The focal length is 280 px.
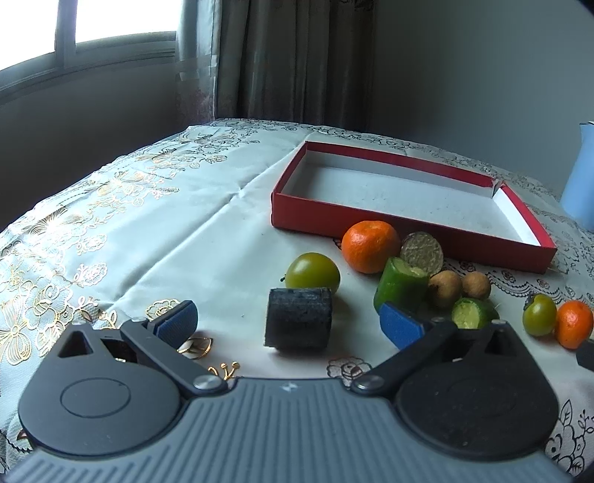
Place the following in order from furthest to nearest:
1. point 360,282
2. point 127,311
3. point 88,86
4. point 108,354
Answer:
point 88,86 > point 360,282 > point 127,311 > point 108,354

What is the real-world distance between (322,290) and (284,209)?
11.1 cm

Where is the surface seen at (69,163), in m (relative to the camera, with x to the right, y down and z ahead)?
(-0.644, -0.213, 0.601)

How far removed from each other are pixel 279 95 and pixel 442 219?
0.74 metres

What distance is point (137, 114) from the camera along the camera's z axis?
701 mm

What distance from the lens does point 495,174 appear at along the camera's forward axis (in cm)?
49.4

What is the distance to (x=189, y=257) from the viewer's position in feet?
0.70

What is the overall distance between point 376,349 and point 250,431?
0.12 m

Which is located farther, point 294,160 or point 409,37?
point 409,37

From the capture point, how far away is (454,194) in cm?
35.0

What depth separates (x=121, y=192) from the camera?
1.008 ft

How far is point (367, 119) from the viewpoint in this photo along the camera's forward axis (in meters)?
1.28

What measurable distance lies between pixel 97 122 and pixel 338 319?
0.84 metres

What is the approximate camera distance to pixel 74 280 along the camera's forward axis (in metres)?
0.17

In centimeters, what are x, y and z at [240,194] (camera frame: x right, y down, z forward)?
(-5.7, -4.7, 31.0)

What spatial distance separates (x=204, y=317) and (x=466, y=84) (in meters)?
1.30

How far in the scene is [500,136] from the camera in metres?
0.87

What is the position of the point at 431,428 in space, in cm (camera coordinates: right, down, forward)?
(2.8, 3.9, 4.0)

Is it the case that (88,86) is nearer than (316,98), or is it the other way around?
(88,86)

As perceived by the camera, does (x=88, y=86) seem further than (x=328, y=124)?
No

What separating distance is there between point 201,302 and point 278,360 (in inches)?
2.70

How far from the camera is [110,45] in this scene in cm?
53.5

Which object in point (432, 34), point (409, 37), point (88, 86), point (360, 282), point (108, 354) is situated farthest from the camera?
point (409, 37)
